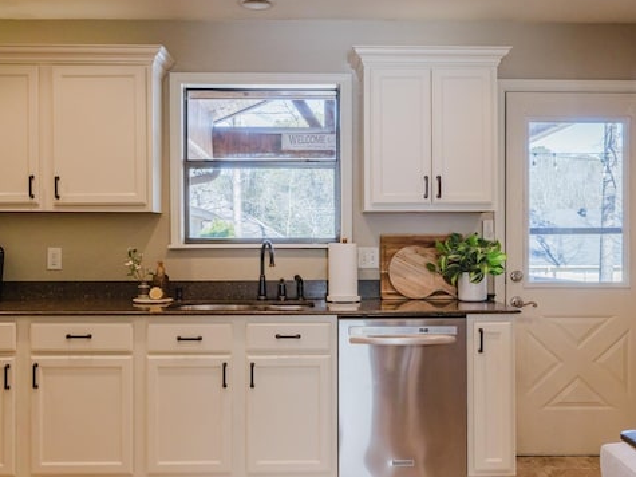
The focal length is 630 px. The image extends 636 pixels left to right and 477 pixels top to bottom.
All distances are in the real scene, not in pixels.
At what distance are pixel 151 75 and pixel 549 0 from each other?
2059 mm

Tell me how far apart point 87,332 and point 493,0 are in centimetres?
256

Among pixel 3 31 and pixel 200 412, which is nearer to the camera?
pixel 200 412

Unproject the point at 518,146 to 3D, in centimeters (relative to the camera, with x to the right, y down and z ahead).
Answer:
(113, -51, 351)

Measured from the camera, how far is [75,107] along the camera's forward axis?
10.6ft

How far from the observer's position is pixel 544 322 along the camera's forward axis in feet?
11.5

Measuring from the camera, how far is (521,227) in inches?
138

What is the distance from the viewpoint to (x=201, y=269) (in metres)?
3.51

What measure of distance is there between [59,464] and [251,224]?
59.5 inches

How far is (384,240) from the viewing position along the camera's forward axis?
349cm

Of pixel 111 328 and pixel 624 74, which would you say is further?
pixel 624 74

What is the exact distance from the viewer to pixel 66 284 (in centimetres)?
350

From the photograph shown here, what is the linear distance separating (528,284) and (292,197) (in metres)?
1.41

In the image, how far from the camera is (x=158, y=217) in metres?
3.51

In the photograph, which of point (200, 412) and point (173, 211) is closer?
point (200, 412)

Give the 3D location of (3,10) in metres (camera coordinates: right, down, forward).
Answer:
(-1.65, -1.20, 3.39)

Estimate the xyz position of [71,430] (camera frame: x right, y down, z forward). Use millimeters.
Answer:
(-1138, 889, 2970)

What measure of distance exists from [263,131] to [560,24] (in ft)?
5.83

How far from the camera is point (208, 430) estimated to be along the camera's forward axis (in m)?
2.96

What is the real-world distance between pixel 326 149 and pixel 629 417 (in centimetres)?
229

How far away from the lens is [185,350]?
295cm
